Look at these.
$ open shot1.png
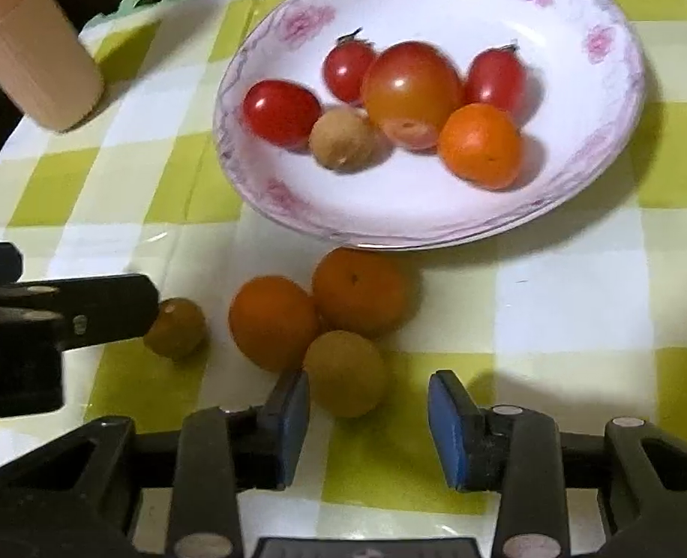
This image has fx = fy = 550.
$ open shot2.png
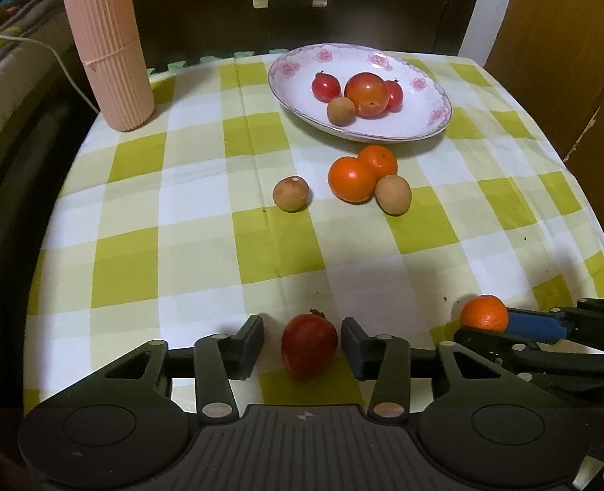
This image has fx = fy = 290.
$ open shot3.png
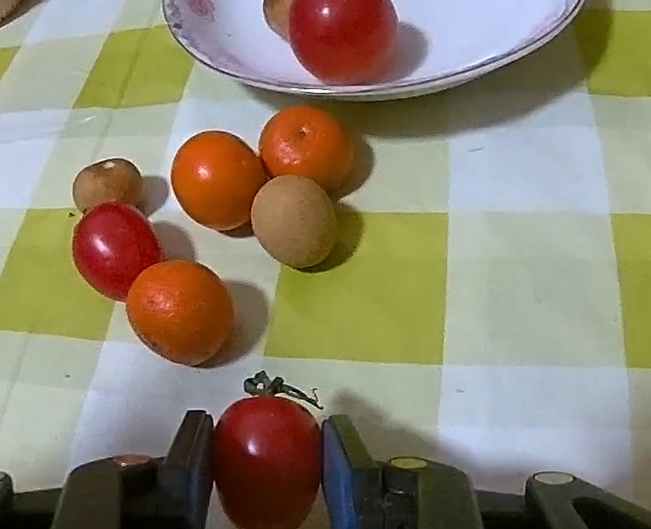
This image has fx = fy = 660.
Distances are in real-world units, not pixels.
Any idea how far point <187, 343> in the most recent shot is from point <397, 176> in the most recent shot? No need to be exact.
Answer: 0.10 meters
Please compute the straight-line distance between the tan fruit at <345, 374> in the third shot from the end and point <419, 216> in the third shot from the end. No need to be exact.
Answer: 0.07 meters
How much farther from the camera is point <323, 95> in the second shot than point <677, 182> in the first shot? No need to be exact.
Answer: 0.06 meters
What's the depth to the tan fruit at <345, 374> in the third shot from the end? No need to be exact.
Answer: 0.18 meters
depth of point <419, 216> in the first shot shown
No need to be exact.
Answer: 0.21 meters
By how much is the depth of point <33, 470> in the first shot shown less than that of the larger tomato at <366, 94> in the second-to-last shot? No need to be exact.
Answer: 0.16 meters
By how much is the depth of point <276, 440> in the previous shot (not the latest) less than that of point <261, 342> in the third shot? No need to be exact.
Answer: 0.16 meters
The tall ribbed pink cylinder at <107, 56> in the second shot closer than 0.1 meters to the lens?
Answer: nope
